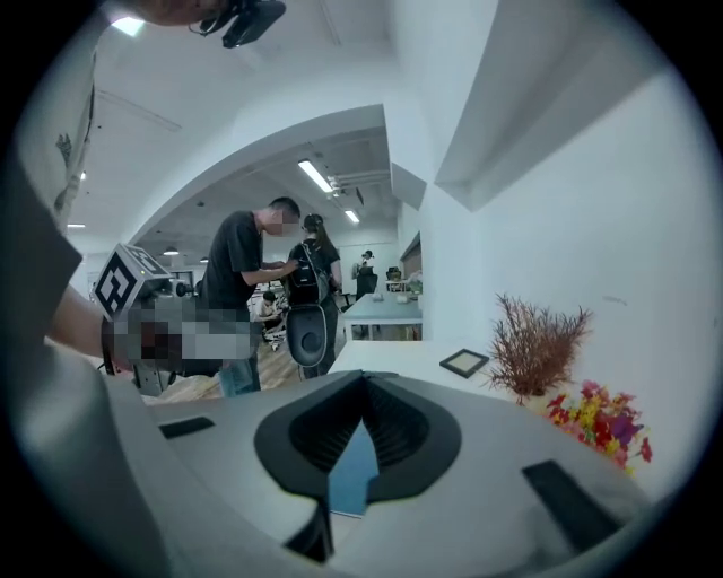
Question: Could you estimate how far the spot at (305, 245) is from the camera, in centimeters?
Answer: I'd say 122.8 cm.

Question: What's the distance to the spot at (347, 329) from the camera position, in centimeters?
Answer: Estimated at 132.1 cm.

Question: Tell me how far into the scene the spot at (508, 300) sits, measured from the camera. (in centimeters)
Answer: The depth is 43.8 cm.

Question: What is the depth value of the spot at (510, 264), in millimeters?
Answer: It's about 424 mm away.

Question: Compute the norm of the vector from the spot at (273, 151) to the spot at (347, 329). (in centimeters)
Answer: Just about 158.2 cm.

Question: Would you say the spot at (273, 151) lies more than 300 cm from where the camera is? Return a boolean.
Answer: false

